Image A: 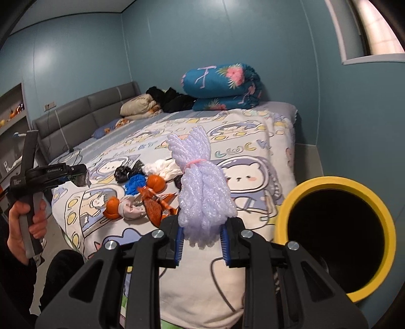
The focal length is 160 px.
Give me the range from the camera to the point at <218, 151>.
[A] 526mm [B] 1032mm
A
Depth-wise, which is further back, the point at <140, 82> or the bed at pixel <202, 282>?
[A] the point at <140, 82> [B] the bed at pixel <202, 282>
A
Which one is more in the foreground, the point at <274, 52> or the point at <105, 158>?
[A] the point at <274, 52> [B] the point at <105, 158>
B
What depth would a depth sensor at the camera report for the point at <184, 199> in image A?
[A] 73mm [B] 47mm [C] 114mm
C
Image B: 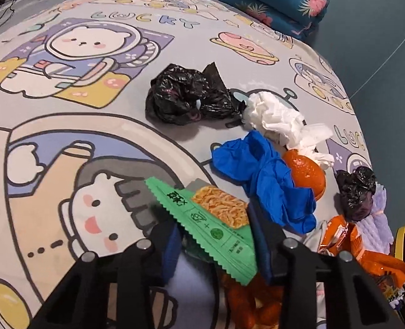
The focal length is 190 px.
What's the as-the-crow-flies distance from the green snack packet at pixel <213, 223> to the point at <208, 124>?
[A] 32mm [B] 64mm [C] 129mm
C
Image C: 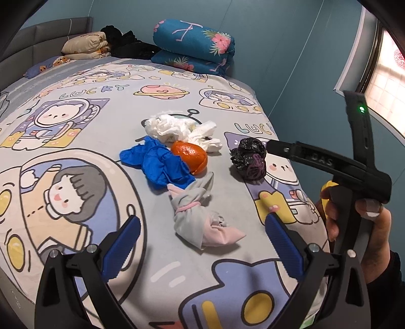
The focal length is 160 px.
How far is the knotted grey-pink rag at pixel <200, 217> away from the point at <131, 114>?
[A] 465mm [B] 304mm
B
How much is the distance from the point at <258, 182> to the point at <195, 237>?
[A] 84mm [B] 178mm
B
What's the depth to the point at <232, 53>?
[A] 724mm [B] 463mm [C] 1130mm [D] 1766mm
C
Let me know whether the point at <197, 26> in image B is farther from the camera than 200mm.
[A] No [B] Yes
B
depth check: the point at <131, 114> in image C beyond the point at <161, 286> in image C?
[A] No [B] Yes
B
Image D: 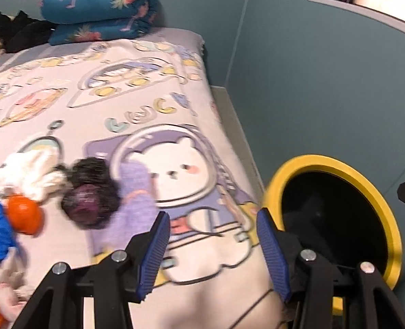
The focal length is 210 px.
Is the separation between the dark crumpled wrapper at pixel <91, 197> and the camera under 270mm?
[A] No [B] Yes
B
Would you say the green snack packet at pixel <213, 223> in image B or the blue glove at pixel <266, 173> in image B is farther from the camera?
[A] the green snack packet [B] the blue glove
B
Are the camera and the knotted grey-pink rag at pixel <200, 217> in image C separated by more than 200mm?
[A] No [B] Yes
A
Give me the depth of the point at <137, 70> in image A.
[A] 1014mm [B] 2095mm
B
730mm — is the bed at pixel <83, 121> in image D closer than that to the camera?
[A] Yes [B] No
A
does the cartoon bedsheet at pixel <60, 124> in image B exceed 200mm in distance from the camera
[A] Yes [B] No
B
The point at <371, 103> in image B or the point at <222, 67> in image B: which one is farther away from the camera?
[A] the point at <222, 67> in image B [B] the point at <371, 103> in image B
B
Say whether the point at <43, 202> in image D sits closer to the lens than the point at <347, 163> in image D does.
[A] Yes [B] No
A
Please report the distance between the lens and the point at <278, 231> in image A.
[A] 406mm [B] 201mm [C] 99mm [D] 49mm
B
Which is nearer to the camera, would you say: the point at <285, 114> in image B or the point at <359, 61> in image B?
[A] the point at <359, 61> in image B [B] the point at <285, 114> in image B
B
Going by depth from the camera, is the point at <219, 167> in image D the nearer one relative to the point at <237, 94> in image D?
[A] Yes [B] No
A
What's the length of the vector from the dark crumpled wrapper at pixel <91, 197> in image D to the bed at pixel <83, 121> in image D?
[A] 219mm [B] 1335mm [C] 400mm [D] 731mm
A
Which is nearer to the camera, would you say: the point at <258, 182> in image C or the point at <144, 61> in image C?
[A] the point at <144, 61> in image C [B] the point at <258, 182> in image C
B
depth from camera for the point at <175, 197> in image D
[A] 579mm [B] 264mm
B
